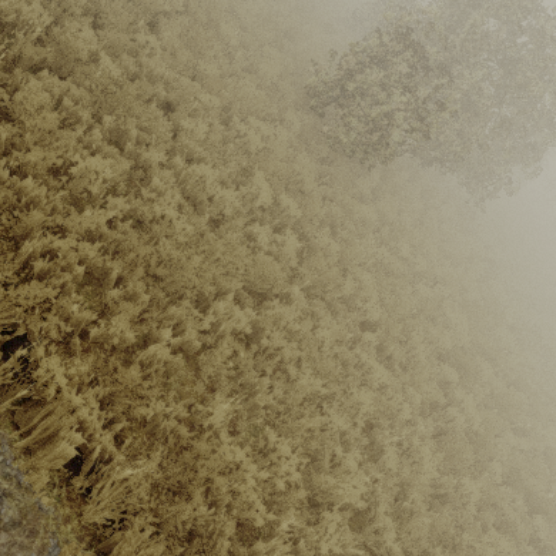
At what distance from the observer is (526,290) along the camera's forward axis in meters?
18.7

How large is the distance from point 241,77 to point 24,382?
8180mm

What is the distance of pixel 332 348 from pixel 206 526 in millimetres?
3334

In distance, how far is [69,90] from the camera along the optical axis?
665 cm

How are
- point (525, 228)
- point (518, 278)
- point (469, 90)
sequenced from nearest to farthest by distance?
point (469, 90) < point (518, 278) < point (525, 228)

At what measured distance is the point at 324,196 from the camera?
10.3 meters

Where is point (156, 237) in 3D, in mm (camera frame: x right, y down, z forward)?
(-1511, -548, 5993)

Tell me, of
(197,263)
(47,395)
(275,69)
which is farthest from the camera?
(275,69)

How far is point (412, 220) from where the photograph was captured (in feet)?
44.1

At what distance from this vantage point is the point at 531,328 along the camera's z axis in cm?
1657

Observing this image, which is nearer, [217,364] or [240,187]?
[217,364]

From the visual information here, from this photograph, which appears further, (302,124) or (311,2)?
(311,2)

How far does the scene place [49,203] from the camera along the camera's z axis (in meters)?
5.30

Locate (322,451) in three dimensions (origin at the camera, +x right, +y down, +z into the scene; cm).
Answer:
(63, 223, 618)

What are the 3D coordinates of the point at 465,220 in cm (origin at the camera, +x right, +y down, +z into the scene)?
(775, -240, 1785)

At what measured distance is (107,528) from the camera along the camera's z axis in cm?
427

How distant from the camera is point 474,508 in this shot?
7.38 m

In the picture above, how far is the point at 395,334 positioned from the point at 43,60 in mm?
7055

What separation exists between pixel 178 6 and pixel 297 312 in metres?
7.30

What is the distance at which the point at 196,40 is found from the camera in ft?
30.5

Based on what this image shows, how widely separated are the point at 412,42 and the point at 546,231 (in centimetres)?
3363

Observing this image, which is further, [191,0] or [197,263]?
[191,0]

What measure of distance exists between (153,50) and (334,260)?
4989 millimetres
